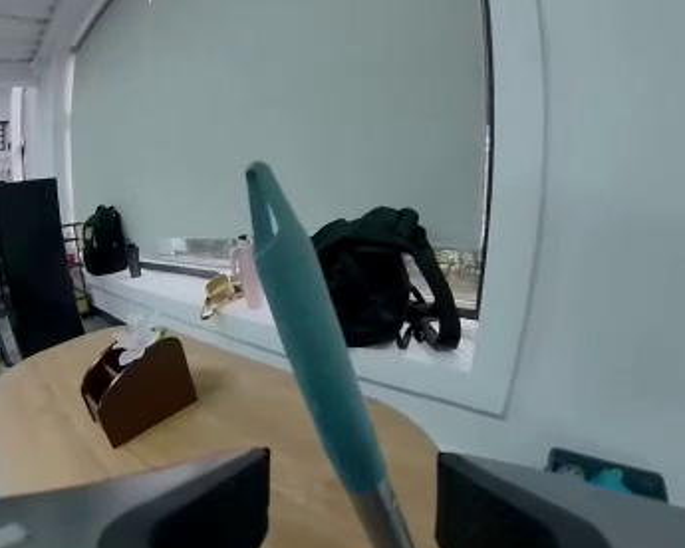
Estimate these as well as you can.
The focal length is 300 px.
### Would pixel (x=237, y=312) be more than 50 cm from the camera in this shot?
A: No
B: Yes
B

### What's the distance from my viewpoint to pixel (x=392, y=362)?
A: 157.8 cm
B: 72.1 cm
B

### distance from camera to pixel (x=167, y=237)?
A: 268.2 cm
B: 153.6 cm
B

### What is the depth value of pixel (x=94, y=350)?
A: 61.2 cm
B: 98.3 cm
A

